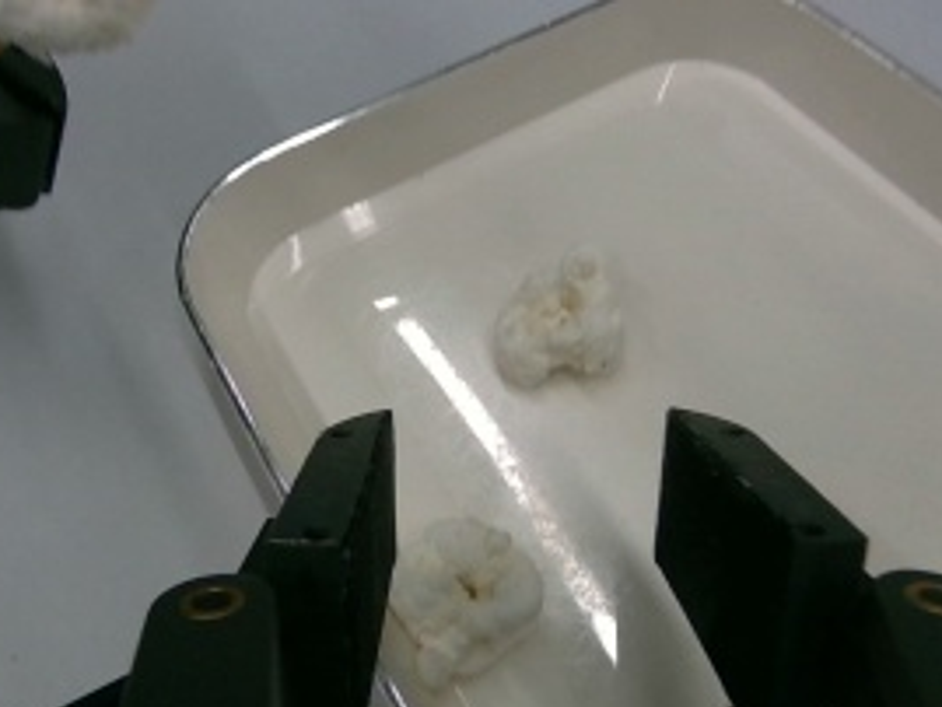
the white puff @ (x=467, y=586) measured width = 2.3cm.
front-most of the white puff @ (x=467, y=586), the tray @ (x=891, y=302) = The white puff.
